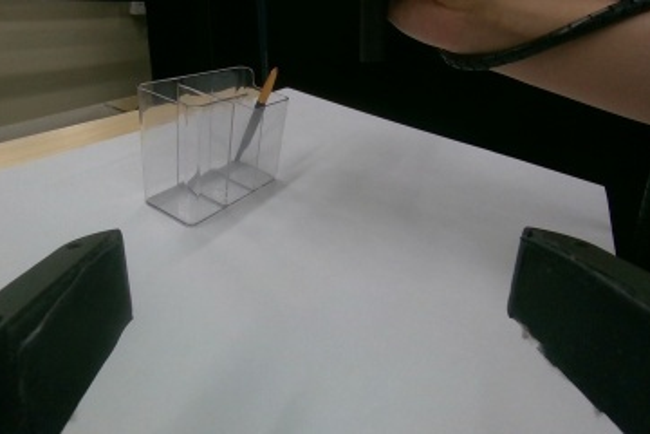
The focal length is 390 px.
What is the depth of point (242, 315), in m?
0.251
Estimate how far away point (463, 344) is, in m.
0.254
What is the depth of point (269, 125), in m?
0.354
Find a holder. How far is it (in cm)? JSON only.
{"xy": [195, 170], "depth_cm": 29.8}
